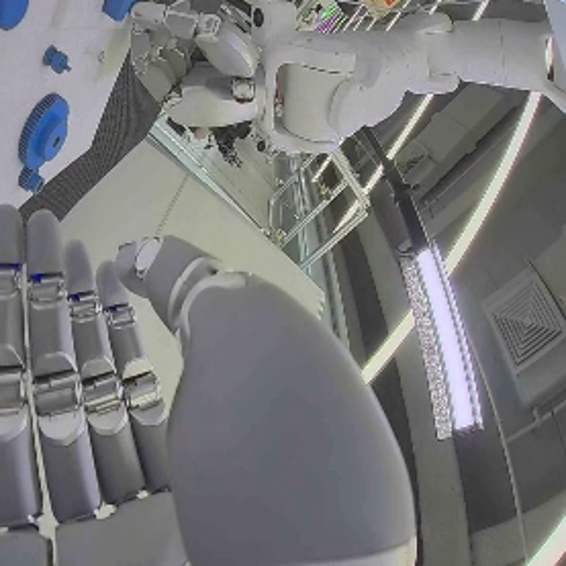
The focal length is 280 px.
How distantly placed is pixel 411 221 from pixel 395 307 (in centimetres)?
174.8

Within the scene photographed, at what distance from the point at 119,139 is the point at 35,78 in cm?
43.3

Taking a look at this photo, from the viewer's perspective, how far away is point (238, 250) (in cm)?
128.7

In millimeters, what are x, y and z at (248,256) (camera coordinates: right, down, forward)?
(-163, -101, 1310)

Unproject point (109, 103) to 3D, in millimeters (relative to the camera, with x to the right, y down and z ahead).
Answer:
(-244, -233, 333)

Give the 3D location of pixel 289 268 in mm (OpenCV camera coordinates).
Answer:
(32, -58, 1443)

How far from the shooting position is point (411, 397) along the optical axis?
2.00 m

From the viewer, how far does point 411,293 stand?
27.48 inches

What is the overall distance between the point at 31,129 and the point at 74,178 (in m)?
0.26

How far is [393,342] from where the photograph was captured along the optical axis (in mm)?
2032

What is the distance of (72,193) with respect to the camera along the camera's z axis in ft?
1.31

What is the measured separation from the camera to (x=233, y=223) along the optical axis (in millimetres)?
1329

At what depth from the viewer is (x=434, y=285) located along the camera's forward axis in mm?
664

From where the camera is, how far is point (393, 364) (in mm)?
2225

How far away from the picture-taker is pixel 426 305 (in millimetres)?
669

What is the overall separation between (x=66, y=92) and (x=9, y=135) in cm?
8.0
